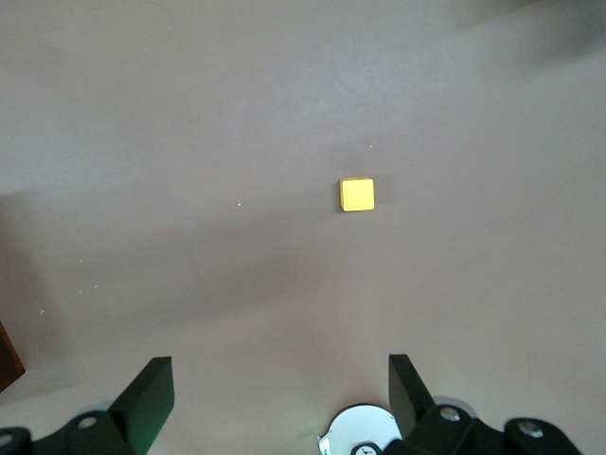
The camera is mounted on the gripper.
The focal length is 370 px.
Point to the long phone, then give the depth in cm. There isn't a long phone in this view.
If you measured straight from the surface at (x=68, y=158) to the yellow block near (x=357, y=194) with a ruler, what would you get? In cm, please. Roughly 49.8 cm in a straight line.
